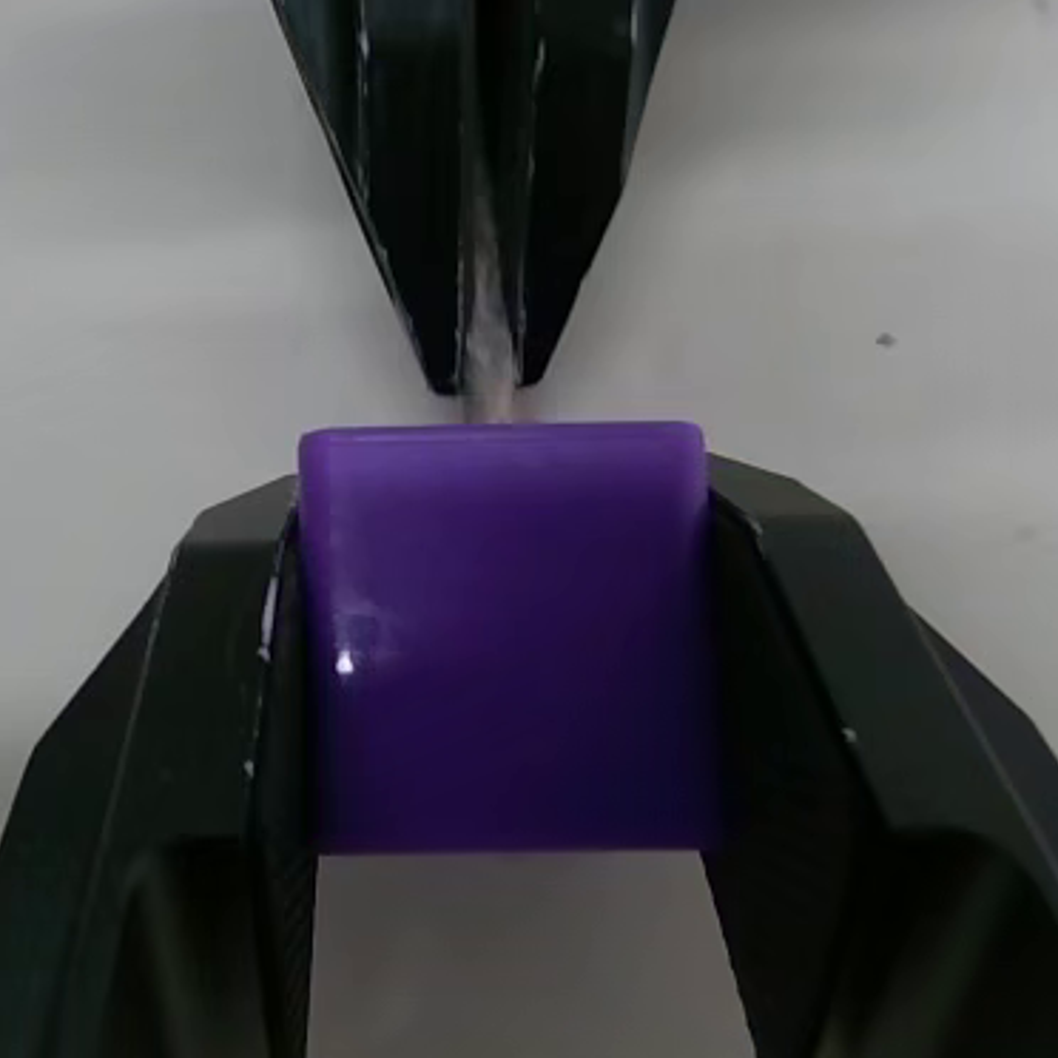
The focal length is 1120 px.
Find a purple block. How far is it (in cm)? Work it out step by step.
Position in the image: (507, 635)
Opposite edges: (503, 424), (511, 850)
Span in the image = √((511 - 503)² + (850 - 424)²) = 426 px
Actual span ≈ 2.9 cm
Depth = focal length × actual span / span in the image = 1120 × 2.9 / 426 = 7.6 cm
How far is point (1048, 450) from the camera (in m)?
0.105
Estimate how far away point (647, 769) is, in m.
0.076
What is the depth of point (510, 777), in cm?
7.6
